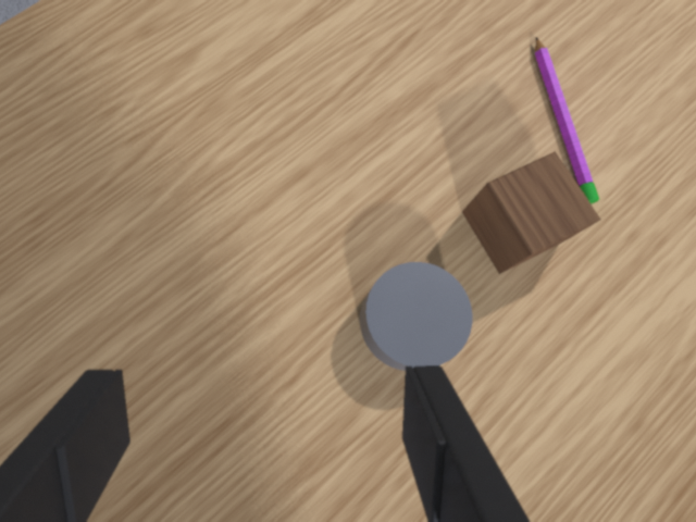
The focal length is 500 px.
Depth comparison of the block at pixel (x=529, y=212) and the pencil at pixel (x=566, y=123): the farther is the pencil.
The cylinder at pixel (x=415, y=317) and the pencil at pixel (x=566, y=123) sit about 18.1 cm from each other.
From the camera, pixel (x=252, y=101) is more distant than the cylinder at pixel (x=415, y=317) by 6.0 cm.
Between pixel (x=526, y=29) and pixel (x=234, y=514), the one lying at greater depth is pixel (x=526, y=29).
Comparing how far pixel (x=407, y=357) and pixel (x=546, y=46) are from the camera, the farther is pixel (x=546, y=46).
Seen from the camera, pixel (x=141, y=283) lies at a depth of 30.1 cm.
